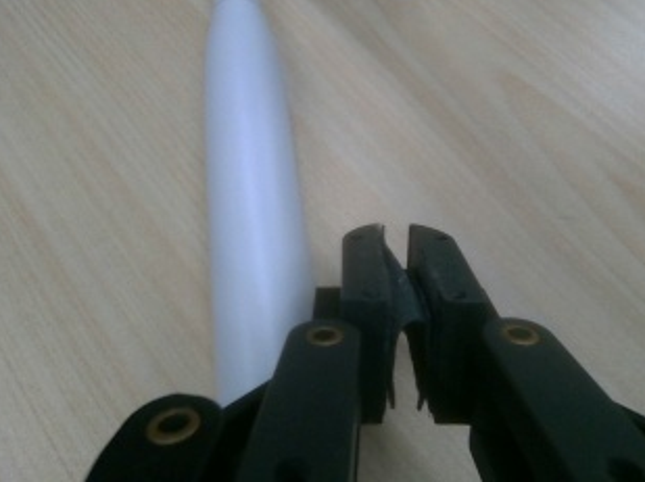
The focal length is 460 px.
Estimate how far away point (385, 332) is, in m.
0.07
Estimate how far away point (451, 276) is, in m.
0.08
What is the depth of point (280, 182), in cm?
12.4
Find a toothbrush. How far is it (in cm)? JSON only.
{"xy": [261, 270], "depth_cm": 9.3}
